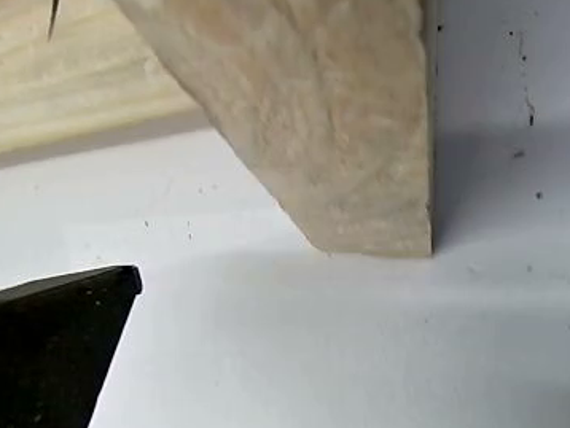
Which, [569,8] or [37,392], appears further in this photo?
[569,8]

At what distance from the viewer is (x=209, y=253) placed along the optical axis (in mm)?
131

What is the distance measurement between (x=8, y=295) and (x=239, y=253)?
5.7 centimetres

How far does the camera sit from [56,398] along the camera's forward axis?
0.080m

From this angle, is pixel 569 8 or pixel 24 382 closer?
pixel 24 382

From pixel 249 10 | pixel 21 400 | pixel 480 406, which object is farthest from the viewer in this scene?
pixel 480 406

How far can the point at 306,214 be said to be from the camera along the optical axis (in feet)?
0.280

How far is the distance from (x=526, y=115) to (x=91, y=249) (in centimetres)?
10.9

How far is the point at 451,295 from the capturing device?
10.3cm

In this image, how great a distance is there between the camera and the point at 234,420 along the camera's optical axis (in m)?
0.113

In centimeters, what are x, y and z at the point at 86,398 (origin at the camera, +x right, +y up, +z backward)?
(-3.3, -3.1, -8.7)

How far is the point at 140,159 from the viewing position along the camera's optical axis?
0.428 feet

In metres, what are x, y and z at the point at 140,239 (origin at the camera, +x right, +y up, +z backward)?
(-0.034, -0.006, -0.124)

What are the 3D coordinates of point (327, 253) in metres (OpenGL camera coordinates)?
(0.010, -0.010, -0.118)

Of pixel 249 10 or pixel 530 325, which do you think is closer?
pixel 249 10

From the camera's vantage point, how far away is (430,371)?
0.327 feet

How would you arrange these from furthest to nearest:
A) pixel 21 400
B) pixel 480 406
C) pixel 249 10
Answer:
pixel 480 406, pixel 21 400, pixel 249 10

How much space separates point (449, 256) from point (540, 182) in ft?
0.090

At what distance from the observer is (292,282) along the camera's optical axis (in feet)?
0.391

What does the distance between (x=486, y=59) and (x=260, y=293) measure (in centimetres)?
8.2

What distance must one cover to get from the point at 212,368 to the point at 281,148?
71mm

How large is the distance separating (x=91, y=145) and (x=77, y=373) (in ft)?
0.229

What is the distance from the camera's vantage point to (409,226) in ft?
0.301
